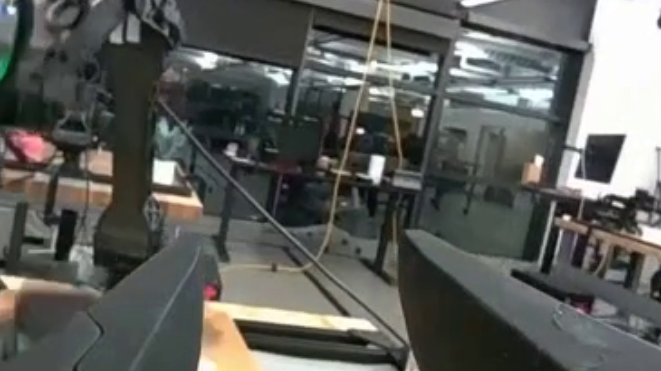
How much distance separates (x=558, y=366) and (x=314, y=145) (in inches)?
161.53

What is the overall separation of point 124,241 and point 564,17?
5484mm

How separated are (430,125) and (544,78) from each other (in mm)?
1153

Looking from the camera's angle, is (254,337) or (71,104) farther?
(254,337)

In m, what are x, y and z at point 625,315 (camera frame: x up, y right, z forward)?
(-0.710, 1.601, 3.471)

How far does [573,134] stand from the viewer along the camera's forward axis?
5326 millimetres

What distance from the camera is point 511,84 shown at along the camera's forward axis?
531.3 cm

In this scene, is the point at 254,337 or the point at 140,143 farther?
the point at 254,337

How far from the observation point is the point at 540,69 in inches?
211.68

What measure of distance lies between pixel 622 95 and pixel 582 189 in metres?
1.72

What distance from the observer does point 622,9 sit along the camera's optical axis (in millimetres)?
5234

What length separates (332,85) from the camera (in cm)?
481.1

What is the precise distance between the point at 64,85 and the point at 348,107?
4.57 meters

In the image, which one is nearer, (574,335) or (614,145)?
(574,335)

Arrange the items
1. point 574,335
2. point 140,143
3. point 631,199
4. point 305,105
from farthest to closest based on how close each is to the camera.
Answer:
point 305,105 → point 631,199 → point 140,143 → point 574,335

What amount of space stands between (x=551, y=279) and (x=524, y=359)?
372.2cm

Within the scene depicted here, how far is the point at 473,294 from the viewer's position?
0.269 feet

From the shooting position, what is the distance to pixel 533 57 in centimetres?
534.8

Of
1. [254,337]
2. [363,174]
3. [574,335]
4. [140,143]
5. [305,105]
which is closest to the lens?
[574,335]

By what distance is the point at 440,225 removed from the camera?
17.015ft

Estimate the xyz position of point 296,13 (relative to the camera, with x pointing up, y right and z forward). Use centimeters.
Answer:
(137.3, -28.3, 465.9)

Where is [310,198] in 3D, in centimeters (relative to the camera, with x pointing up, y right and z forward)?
(-8.9, -16.1, 440.6)

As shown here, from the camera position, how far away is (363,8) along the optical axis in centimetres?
486.5
